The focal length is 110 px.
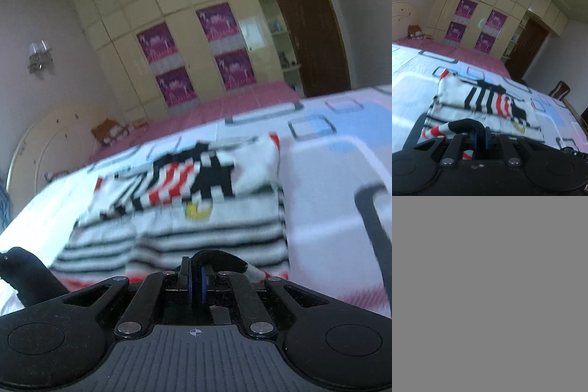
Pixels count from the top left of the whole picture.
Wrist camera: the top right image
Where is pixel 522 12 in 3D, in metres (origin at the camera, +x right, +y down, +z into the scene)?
(0.811, -2.050, 2.016)

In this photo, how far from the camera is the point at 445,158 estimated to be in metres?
0.058

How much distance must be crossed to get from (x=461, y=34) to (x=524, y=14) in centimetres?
159.1

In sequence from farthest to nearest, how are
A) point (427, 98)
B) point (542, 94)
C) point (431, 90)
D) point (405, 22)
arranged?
point (405, 22)
point (542, 94)
point (431, 90)
point (427, 98)

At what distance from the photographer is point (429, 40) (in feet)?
5.482

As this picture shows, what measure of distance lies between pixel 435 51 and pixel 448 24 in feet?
3.795

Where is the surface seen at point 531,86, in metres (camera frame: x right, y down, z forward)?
(1.295, -0.365, 3.292)

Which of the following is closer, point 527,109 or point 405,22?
point 527,109

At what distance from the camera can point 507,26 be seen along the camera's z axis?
2.246 metres

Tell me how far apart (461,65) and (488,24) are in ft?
7.080

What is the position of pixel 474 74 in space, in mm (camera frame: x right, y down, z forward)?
(-80, -123, 579)

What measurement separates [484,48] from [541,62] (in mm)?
1824

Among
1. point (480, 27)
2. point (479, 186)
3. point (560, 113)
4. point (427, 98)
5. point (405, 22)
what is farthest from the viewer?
point (480, 27)

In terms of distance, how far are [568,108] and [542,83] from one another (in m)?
1.355

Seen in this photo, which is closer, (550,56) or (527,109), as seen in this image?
(527,109)

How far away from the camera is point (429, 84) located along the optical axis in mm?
354

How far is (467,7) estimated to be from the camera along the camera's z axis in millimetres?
1813

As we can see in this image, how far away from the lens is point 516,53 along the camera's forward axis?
3145 mm

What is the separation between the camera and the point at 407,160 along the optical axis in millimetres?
46

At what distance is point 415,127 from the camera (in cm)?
20.3

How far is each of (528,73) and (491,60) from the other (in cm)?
208.9

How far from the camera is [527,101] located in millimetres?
626

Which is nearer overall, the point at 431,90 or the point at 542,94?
the point at 431,90
